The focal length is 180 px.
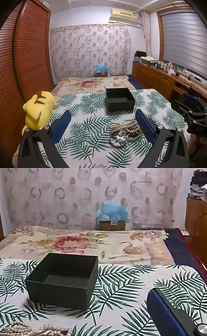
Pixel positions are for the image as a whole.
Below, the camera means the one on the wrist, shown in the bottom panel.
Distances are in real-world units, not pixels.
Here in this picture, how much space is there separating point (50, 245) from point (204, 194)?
1.716m

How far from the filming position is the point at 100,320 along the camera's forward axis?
32.5 cm

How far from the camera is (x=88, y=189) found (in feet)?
6.986

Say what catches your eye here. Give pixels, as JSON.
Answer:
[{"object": "black box", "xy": [63, 281]}]

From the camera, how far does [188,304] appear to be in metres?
0.352

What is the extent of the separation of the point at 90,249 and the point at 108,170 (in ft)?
4.022

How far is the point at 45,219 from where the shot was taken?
7.468ft

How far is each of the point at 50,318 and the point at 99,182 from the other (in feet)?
6.651

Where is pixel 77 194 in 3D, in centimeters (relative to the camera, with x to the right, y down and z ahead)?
(-31.2, -70.4, 215.2)

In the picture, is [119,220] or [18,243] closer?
[18,243]

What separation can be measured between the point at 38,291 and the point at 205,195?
1940 millimetres

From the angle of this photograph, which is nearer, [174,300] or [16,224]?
[174,300]

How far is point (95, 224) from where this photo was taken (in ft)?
7.550

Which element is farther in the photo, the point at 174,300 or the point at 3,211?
the point at 3,211

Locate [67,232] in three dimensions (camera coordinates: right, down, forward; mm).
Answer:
(-314, -171, 1557)

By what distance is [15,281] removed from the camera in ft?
1.398

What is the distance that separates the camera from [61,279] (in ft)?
1.445

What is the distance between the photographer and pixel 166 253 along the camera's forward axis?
3.969ft
